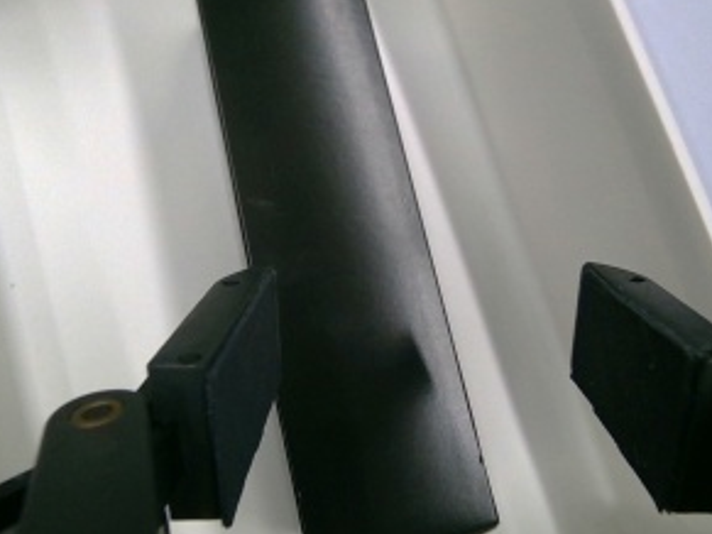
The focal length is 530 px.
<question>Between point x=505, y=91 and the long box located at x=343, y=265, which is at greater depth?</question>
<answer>Point x=505, y=91.</answer>
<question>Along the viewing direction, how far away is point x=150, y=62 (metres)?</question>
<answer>0.198 m.</answer>
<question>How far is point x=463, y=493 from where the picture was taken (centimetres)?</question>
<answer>13.3 cm.</answer>
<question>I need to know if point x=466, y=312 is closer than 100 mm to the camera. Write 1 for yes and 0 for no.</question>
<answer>0</answer>
